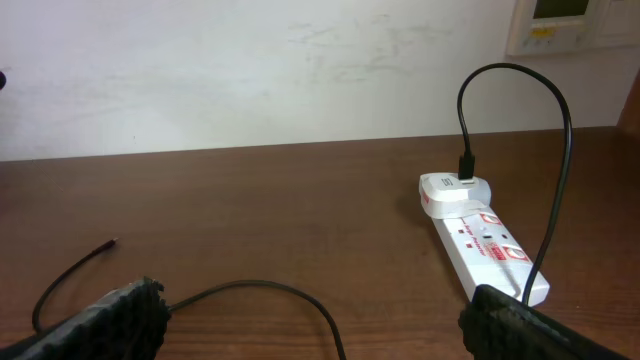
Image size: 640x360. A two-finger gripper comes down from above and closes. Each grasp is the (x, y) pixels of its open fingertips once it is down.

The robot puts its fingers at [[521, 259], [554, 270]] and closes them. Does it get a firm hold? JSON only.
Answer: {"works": true}

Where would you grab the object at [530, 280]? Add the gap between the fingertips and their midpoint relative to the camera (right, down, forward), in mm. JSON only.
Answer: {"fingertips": [[517, 246], [565, 267]], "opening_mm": 35, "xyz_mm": [182, 63, 262]}

